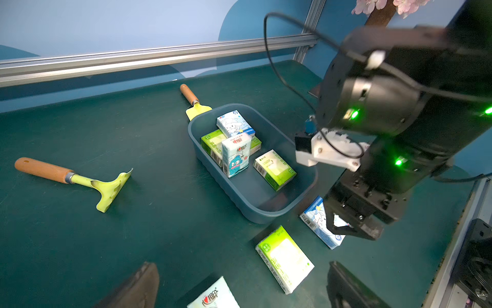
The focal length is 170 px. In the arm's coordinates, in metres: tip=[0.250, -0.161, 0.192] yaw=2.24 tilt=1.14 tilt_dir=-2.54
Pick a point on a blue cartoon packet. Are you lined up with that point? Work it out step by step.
Blue cartoon packet: pixel (313, 216)
Going straight down, the gripper lands at: (224, 290)
Offset right in the picture ~ 0.148 m
Offset up in the picture ~ 0.101 m
Picture right, in the arm's axes = (cos(yaw), sin(yaw)) = (cos(2.24), sin(2.24)) = (-0.620, 0.784)
Picture up, in the arm's axes = (-sin(yaw), cos(yaw)) = (-0.784, -0.620)
Move = offset right * picture right + offset up * picture up = 0.148 * (-0.620, 0.784) + 0.101 * (-0.784, -0.620) = (-0.171, 0.053) m
Goal = tip + move = (0.250, -0.161) + (-0.171, 0.053) = (0.079, -0.108) m
Distance to move = sqrt((-0.171)**2 + 0.053**2) = 0.179 m
Lined up (within 0.02 m)? 0.179 >= 0.02, so no
